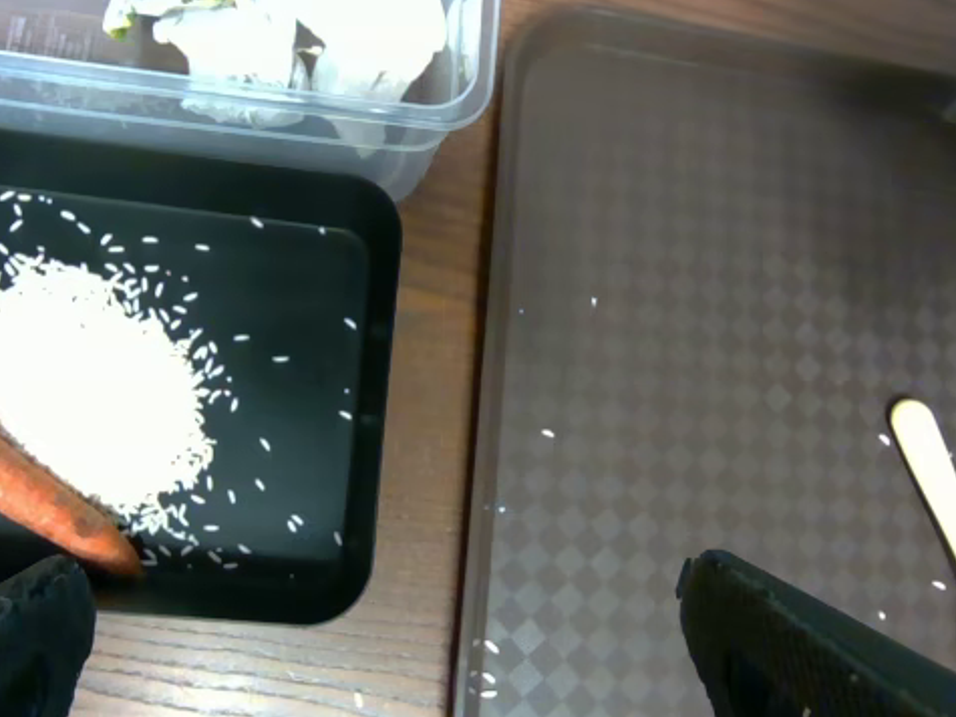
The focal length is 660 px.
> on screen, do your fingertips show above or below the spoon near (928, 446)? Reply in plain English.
The fingertips appear below the spoon near (928, 446) in the photo.
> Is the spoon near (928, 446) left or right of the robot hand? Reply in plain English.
Confirmed: right.
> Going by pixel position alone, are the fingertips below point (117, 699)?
No.
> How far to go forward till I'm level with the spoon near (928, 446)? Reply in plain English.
I'd say 207 millimeters.
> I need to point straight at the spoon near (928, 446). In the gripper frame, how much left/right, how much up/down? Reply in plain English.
Shift 279 millimeters right and 113 millimeters down.
